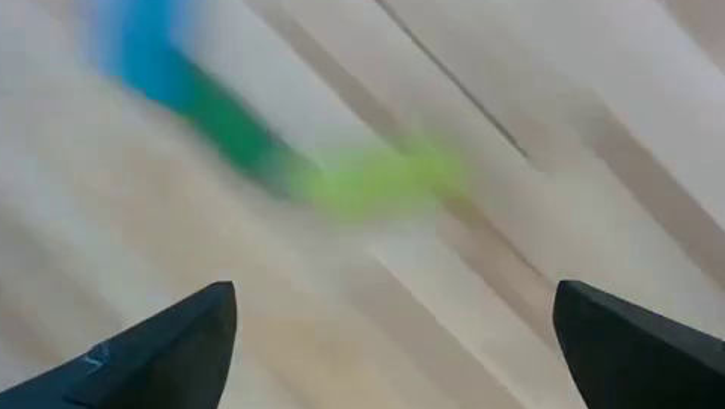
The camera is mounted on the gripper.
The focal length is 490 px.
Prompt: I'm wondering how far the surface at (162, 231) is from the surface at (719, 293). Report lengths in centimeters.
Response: ~29.0cm.

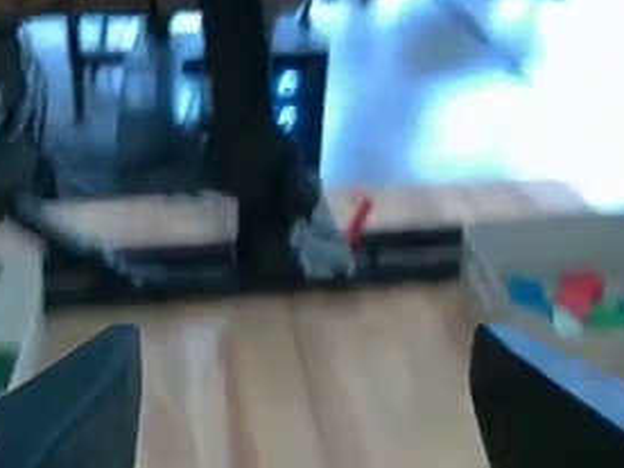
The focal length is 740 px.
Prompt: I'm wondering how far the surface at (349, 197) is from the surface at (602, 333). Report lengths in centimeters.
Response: ~30.6cm.

